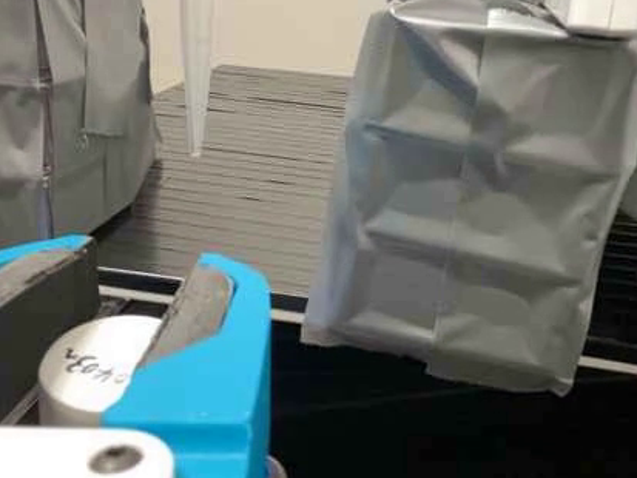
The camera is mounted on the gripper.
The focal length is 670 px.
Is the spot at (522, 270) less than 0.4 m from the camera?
yes
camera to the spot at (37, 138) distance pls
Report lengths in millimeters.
Estimated at 259 mm.
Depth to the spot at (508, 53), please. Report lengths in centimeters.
About 19.1 cm.
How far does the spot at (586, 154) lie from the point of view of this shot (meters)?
0.199 m.
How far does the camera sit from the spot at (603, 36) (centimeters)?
Roughly 18.4 cm from the viewpoint.
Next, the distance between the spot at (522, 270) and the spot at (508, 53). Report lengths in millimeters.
roughly 70 mm
